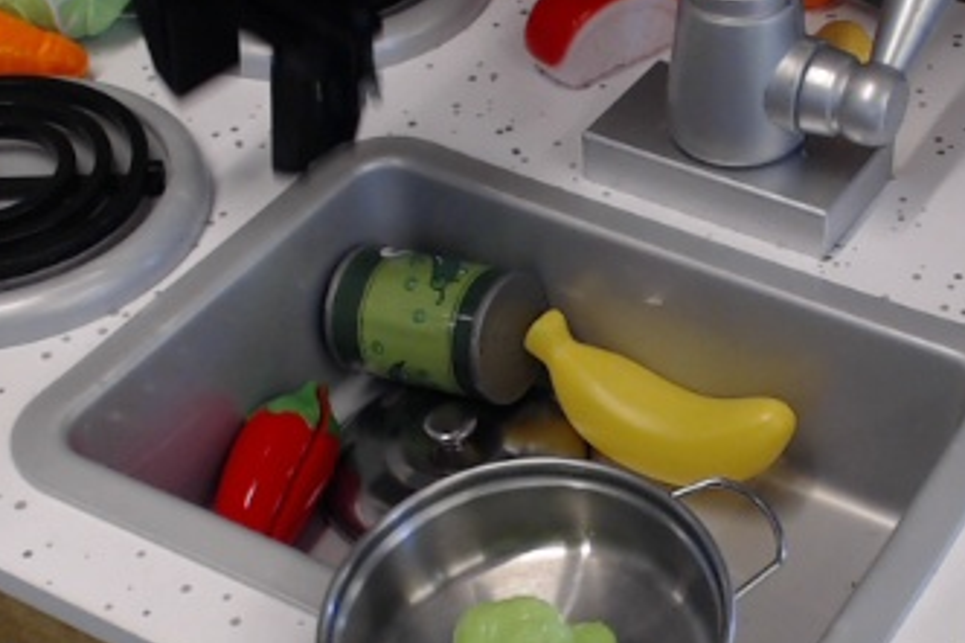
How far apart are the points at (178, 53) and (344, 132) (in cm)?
5.8
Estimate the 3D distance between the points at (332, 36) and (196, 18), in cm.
6.9
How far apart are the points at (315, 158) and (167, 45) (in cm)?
5.7
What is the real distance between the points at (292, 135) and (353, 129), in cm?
2.5
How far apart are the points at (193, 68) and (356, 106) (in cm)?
8.3
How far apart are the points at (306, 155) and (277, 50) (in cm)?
3.4
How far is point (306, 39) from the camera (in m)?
0.502
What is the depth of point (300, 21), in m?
0.514
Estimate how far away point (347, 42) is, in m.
0.496
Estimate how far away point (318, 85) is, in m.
0.506
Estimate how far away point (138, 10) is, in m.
0.536
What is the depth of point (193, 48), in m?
0.552
